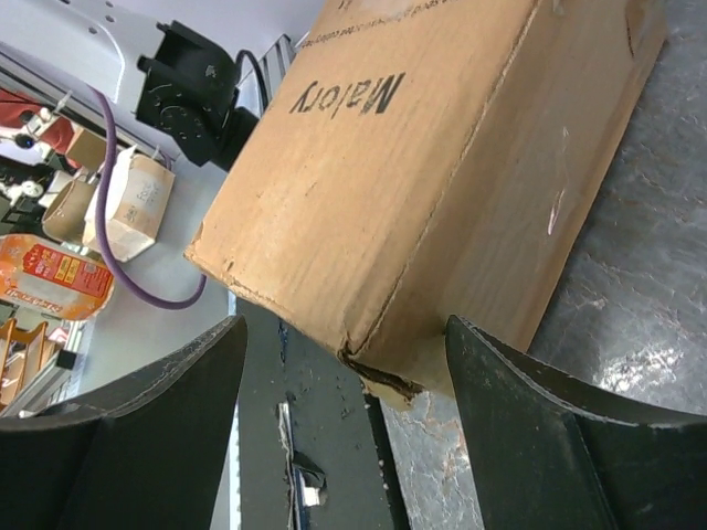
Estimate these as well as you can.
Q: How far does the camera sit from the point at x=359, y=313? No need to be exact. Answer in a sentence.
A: The z-distance from the camera to the point at x=359, y=313 is 14 centimetres.
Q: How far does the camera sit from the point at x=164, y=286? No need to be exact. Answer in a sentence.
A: The z-distance from the camera to the point at x=164, y=286 is 54 centimetres.
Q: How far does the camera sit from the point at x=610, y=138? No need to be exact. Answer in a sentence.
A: The z-distance from the camera to the point at x=610, y=138 is 19 centimetres.
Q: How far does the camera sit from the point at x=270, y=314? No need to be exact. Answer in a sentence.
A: The z-distance from the camera to the point at x=270, y=314 is 35 centimetres.
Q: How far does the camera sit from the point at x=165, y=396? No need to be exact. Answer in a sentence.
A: The z-distance from the camera to the point at x=165, y=396 is 8 centimetres.
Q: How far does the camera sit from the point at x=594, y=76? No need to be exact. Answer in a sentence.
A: The z-distance from the camera to the point at x=594, y=76 is 17 centimetres.
